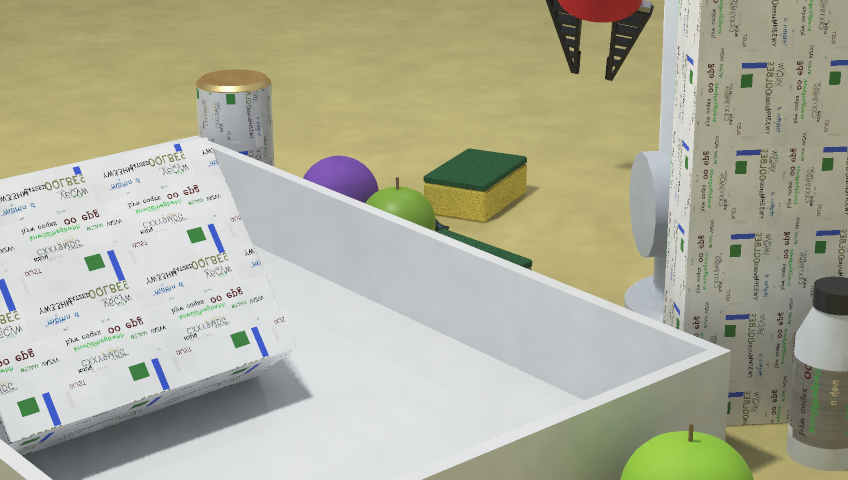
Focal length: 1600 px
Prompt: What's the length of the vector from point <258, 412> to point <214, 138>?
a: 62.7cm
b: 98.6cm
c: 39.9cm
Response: c

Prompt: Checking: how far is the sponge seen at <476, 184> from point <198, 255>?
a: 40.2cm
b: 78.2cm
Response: a

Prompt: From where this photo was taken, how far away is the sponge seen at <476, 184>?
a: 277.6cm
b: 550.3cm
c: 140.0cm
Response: c

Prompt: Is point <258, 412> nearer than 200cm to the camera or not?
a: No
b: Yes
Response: b

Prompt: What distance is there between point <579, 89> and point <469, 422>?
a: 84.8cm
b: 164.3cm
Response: a

